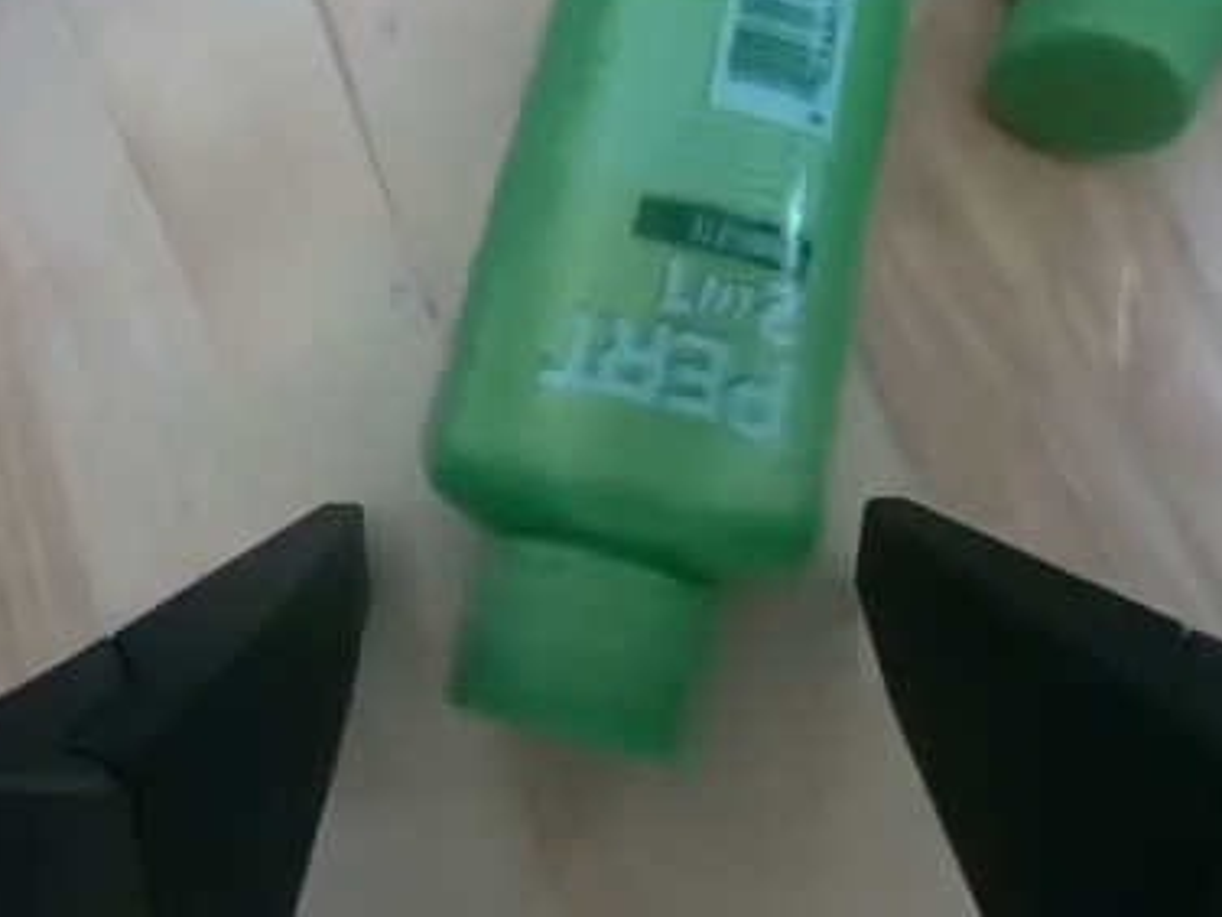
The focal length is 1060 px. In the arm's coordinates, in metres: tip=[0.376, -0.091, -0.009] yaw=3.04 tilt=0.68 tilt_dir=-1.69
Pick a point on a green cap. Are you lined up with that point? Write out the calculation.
Green cap: at (586, 642)
Spot straight below the gripper: (624, 525)
Gap right in the picture ≈ -0.006 m
Gap up in the picture ≈ -0.013 m
Picture right, in the arm's axes = (cos(yaw), sin(yaw)) = (cos(3.04), sin(3.04)) = (-0.995, 0.101)
Picture up, in the arm's axes = (-sin(yaw), cos(yaw)) = (-0.101, -0.995)
Move = gap right * picture right + gap up * picture up = -0.006 * (-0.995, 0.101) + (-0.013) * (-0.101, -0.995) = (0.007, 0.012) m
New position = tip + move = (0.376, -0.091) + (0.007, 0.012) = (0.383, -0.079) m
Length of the move = sqrt(0.007^2 + 0.012^2) = 0.014 m
Lined up (within 0.02 m)? 0.014 < 0.02, so yes
